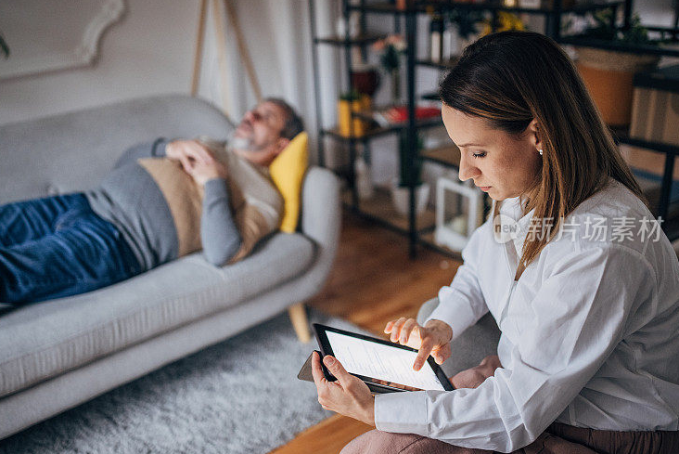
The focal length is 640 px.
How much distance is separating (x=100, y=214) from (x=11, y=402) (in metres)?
0.70

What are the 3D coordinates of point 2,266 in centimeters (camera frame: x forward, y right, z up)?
(182, -97, -12)

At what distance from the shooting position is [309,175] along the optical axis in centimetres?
231

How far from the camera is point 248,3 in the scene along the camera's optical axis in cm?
333

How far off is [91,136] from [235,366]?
3.30 feet

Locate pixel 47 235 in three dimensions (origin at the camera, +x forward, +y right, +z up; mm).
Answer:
(2056, -950, -27)

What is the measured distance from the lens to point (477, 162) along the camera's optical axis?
106 cm

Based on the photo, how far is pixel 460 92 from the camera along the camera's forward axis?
3.38ft

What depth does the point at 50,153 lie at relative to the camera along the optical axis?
2259 mm

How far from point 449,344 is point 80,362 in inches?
41.5

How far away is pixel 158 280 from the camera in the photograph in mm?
1974

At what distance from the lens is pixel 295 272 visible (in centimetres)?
219

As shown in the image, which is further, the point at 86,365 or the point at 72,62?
the point at 72,62

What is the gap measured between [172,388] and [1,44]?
1.50 meters

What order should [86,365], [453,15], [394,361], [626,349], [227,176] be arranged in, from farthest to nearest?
[453,15] > [227,176] > [86,365] > [394,361] > [626,349]

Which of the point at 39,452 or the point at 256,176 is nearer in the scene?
the point at 39,452

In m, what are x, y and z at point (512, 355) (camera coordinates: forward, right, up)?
(1.03, 0.28, -0.21)

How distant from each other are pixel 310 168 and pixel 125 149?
71 centimetres

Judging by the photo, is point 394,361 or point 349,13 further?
point 349,13

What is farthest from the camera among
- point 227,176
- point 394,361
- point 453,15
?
point 453,15

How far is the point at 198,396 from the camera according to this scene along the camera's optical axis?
205cm

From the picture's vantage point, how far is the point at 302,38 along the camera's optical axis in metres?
3.52

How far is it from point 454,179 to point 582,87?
1910 millimetres
